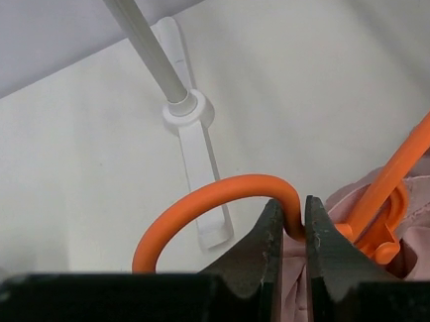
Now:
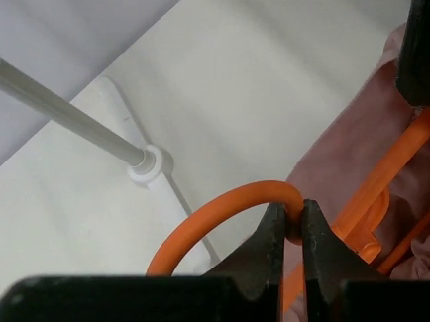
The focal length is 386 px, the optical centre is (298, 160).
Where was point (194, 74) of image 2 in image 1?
[263, 37]
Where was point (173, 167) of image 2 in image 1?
[212, 121]
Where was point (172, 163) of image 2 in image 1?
[212, 116]
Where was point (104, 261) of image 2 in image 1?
[104, 198]
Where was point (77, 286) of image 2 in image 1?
on the gripper
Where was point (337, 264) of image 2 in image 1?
on the gripper
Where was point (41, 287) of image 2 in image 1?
on the gripper
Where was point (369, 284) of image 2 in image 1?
on the gripper
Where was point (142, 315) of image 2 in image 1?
on the gripper
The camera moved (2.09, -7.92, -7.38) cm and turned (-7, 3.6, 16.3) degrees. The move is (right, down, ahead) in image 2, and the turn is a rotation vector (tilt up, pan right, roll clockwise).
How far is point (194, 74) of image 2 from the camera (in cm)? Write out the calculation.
Same point in image 1: (263, 37)
Lens distortion: small
With the camera's turn undone = (263, 37) rotated by (7, -3.6, -16.3) degrees = (194, 1)
Parallax in y = 1 - 74 = -73 px
Pixels from centre = 1 - 160 = -159 px
Depth = (focal length * move down - pixels from centre * move ahead) / parallax = (386 * (-7.92) - (-159) * (-7.38)) / (-73) = (-3057.12 - 1173.42) / (-73) = -4230.54 / (-73) = 58.0 cm
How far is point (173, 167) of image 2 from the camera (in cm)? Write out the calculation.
Same point in image 1: (212, 121)
Lens distortion: small
With the camera's turn undone = (212, 121) rotated by (7, -3.6, -16.3) degrees = (170, 102)
Parallax in y = 102 - 167 = -65 px
Pixels from centre = 102 - 160 = -58 px
Depth = (focal length * move down - pixels from centre * move ahead) / parallax = (386 * (-7.92) - (-58) * (-7.38)) / (-65) = (-3057.12 - 428.04) / (-65) = -3485.16 / (-65) = 53.6 cm
